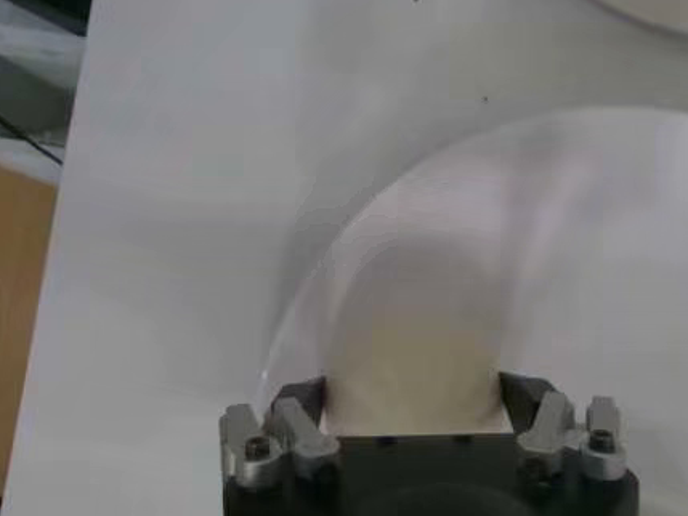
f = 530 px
Input: How far does the spot at pixel column 627, row 8 lie from the point of view of this shot (metres)?
Output: 0.241 m
Input: Is the spot at pixel column 39, row 435 further back in the scene than the plate at column 687, row 260?
Output: yep
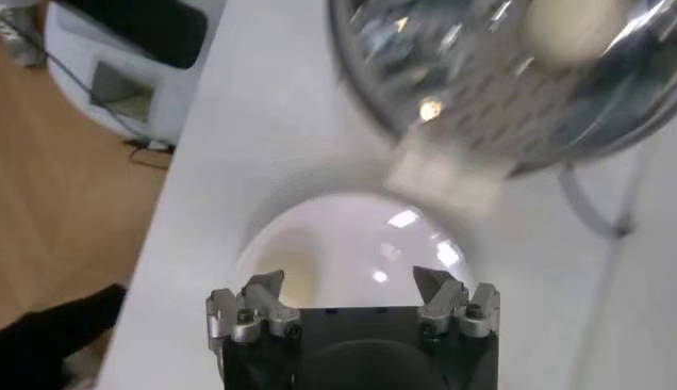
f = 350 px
Input: How far does the baozi at column 574, row 27 lie from the point of view of this shot (metres)?
Output: 0.289 m
Input: Is the spot at pixel column 64, row 298 further back in the scene than the plate at column 370, row 229?
Output: yep
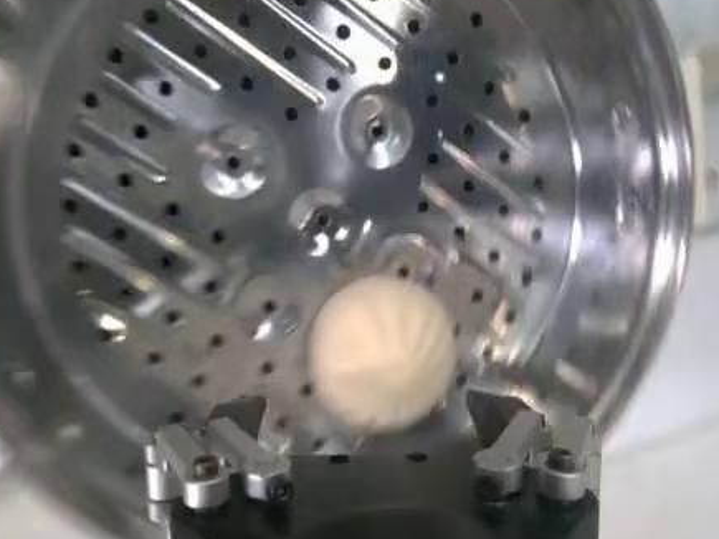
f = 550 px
Input: How far does the spot at pixel column 71, row 146 lie from the point of view of this shot (metres)?
Output: 0.255 m
Input: Is the spot at pixel column 209, row 389 further back in the scene than the spot at pixel column 344, row 465?
Output: yep
